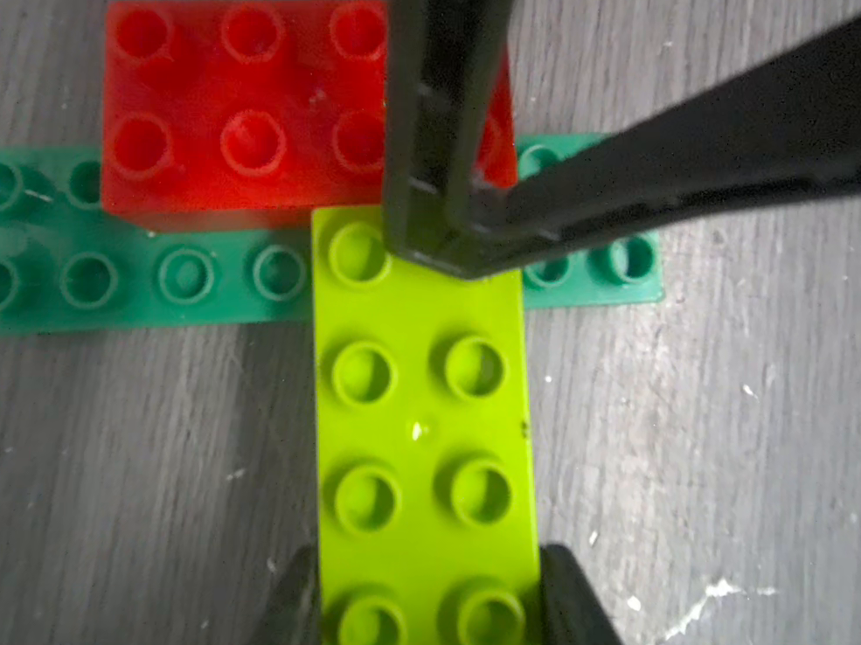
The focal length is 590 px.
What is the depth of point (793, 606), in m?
0.125
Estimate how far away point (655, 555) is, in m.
0.124
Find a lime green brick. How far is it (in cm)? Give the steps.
Pixel: (422, 405)
Edges: (317, 447), (529, 438)
Size in pixels = √((529 − 317)² + (447 − 438)²) = 212 px
Physical size ≈ 3.0 cm
Distance from the camera = focal length × physical size ÷ size in pixels = 590 × 3.0 ÷ 212 = 8.3 cm
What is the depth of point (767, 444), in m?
0.129
